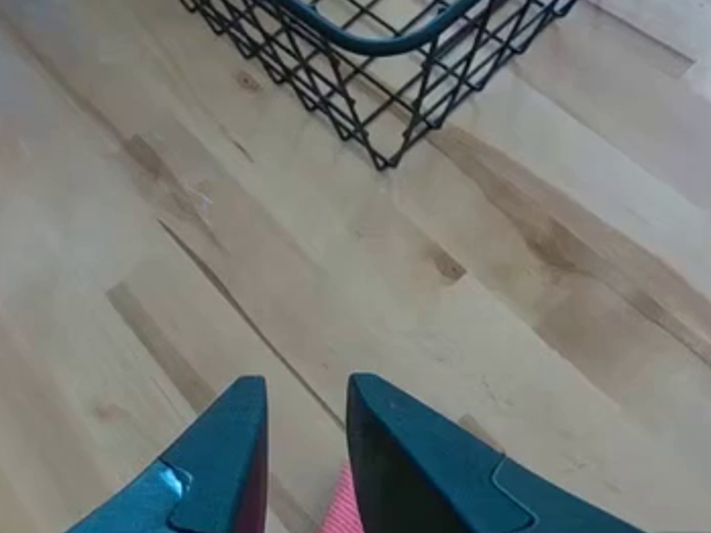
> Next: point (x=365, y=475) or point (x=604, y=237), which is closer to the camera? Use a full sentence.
The nearer to the camera, of point (x=365, y=475) and point (x=604, y=237), is point (x=365, y=475).
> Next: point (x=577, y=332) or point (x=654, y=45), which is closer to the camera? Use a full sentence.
The nearer to the camera, of point (x=577, y=332) and point (x=654, y=45), is point (x=577, y=332).
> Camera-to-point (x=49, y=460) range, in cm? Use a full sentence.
From where the picture was taken, point (x=49, y=460) is about 28.8 cm away.
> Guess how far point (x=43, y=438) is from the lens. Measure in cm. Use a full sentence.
Seen from the camera, point (x=43, y=438) lies at a depth of 29.2 cm.
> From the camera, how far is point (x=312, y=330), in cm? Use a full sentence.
The camera is separated from point (x=312, y=330) by 30.1 cm.
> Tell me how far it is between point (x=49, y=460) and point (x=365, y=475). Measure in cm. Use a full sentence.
As the crow flies, point (x=49, y=460) to point (x=365, y=475) is 24.6 cm.
